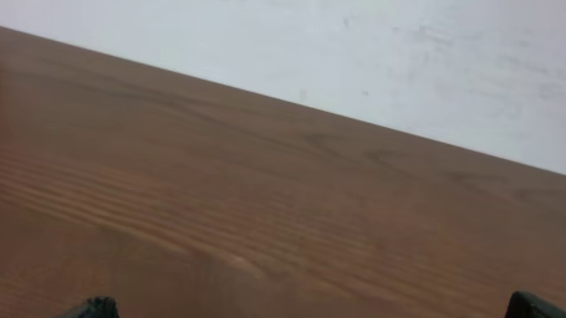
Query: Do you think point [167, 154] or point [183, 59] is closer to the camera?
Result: Point [167, 154].
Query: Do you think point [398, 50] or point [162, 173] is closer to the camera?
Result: Point [162, 173].
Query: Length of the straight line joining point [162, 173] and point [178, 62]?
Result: 265 mm.
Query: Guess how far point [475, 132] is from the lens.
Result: 576 mm.
